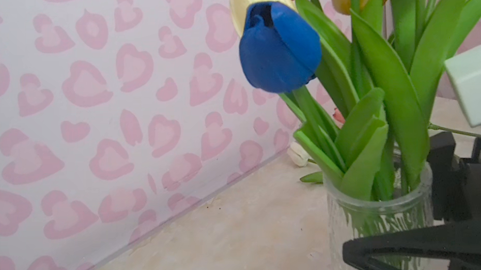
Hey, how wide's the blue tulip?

3.8 cm

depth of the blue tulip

15.2 cm

